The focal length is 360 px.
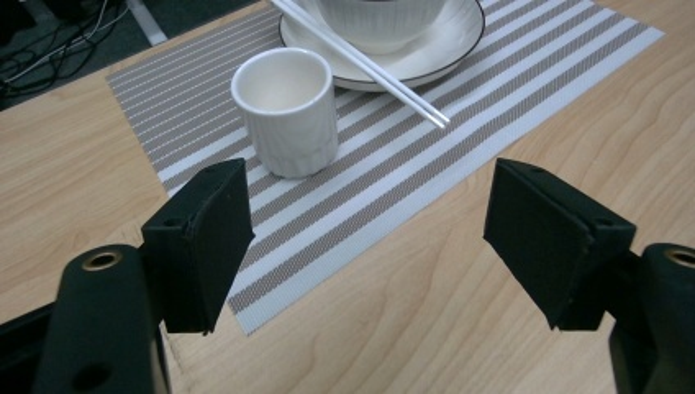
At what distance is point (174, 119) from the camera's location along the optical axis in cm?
30.8

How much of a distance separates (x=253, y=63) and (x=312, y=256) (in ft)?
0.435

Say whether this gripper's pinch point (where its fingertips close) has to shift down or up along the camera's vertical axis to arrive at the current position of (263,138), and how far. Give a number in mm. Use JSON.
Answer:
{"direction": "up", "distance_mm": 32}

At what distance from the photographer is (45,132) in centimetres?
30.8

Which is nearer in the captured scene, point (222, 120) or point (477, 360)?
point (477, 360)

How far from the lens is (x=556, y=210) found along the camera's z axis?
80 mm

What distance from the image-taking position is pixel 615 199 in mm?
240

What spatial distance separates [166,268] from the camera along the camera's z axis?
0.245 feet

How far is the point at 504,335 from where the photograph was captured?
0.198m

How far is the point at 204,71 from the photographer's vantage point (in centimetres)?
34.1

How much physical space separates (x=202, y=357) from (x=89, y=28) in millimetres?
2003

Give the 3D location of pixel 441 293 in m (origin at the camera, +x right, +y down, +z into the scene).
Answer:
(0.056, 0.057, 0.213)

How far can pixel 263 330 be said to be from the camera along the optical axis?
20.7cm

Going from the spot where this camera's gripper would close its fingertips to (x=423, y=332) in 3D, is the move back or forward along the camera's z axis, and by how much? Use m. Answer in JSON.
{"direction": "forward", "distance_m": 0.094}

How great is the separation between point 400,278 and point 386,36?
0.616 ft

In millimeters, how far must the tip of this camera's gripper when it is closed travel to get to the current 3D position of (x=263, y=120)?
123

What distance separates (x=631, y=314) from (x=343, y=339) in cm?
15.7

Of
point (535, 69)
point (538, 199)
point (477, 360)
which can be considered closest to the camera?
point (538, 199)

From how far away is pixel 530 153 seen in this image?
10.45 inches

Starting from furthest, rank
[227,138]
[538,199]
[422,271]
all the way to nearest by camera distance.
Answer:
[227,138], [422,271], [538,199]

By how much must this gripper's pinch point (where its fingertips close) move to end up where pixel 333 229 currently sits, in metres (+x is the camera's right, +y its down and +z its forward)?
(-0.014, 0.026, 0.133)

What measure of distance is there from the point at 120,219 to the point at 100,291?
0.228 meters

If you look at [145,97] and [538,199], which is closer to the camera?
[538,199]

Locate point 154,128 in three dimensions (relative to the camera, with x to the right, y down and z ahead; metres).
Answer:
(-0.165, -0.058, 0.302)

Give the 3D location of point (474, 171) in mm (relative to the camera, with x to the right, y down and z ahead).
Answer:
(92, -19, 259)

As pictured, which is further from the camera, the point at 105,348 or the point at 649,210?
the point at 649,210

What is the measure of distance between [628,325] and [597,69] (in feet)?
1.059
